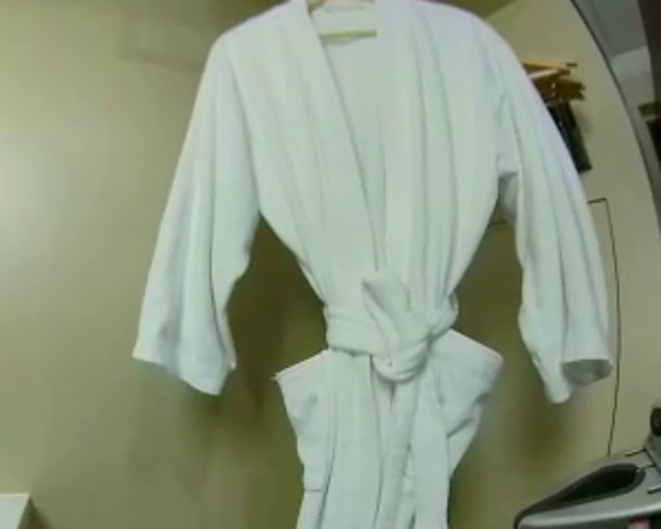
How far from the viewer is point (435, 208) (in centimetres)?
44.3

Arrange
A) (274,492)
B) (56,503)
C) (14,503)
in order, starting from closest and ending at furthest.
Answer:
1. (14,503)
2. (56,503)
3. (274,492)

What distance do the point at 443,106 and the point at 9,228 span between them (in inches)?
25.87

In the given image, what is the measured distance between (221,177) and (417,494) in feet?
1.504

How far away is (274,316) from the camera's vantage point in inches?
25.28

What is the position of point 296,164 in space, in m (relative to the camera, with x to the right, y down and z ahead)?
(-0.041, -0.134, 0.467)

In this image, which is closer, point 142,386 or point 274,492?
point 142,386

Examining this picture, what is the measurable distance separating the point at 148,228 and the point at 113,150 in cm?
16.0

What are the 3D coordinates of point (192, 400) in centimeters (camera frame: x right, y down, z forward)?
(-22.6, 22.4, 49.8)

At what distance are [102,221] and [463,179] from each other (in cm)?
53.1

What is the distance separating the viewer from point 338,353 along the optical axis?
0.396 metres

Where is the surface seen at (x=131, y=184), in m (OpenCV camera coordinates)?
(-0.327, -0.160, 0.529)

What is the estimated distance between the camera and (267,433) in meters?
0.573

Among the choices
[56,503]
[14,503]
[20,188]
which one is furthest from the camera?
[20,188]

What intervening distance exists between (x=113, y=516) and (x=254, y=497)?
27.6 cm

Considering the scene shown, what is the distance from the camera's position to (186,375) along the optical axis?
1.210ft

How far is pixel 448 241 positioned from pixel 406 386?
0.180 m

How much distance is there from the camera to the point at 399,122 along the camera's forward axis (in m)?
0.487

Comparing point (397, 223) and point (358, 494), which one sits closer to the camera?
point (358, 494)

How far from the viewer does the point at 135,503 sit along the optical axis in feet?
1.252

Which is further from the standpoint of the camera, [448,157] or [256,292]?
[256,292]

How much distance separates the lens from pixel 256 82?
51.9cm

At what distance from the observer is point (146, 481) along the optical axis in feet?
1.331
